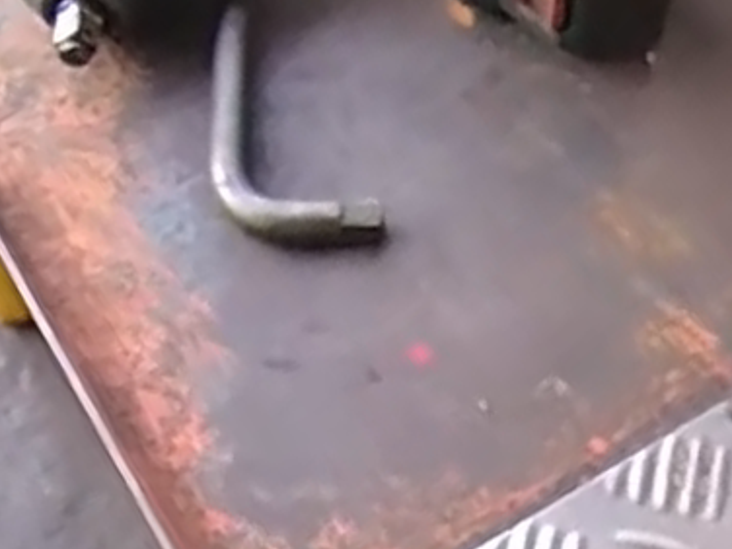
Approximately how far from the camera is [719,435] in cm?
45.2

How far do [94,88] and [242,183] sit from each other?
8.3 cm

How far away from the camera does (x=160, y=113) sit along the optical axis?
0.53 metres

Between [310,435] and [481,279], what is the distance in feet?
0.29

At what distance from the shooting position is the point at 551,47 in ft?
1.78

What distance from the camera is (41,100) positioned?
53.4 cm

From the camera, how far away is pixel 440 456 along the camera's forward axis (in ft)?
1.48

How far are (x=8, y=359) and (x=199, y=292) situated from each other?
487 millimetres

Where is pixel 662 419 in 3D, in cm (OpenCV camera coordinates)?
(10.3, 5.0, 45.5)

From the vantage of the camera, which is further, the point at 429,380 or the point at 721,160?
the point at 721,160

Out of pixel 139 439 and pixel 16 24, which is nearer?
pixel 139 439

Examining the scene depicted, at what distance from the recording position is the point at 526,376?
467mm

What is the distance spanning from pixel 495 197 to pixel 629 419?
0.344ft

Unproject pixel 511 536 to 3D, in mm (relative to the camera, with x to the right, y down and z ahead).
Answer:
(48, 86, 433)

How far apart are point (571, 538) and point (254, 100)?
0.706 ft

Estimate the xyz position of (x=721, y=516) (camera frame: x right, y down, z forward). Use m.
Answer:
(0.119, 0.081, 0.437)

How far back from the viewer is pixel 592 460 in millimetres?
448

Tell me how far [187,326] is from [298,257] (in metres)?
0.05

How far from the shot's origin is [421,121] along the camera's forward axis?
1.756ft

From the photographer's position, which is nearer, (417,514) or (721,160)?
(417,514)

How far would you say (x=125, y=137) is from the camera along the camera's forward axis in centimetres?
52.9
